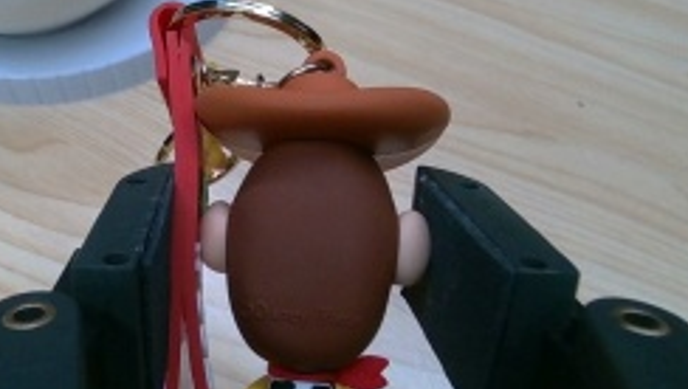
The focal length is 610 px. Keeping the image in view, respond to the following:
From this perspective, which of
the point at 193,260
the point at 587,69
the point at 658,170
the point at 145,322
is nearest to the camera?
the point at 145,322

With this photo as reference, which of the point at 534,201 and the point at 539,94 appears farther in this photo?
the point at 539,94

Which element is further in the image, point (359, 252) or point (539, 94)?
point (539, 94)

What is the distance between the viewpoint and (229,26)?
266 millimetres

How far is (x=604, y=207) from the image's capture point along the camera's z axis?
0.23 meters

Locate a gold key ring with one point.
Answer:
[252,15]

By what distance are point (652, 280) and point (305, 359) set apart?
16.9 centimetres

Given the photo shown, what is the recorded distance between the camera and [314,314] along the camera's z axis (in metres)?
0.08

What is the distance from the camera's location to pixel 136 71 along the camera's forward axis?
0.24 metres

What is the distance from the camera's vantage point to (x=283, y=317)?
0.277 ft

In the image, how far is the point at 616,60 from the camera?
0.28m

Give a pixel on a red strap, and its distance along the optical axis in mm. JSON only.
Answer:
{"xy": [181, 280], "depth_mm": 92}

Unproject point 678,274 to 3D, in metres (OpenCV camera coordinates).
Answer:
(0.108, 0.026, 0.220)

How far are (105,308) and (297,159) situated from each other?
3.4 cm

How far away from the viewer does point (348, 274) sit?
3.32 inches

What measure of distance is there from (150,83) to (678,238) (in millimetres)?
202

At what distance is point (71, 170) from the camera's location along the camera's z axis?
215mm

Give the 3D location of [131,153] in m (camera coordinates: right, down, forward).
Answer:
(-0.081, -0.015, 0.222)
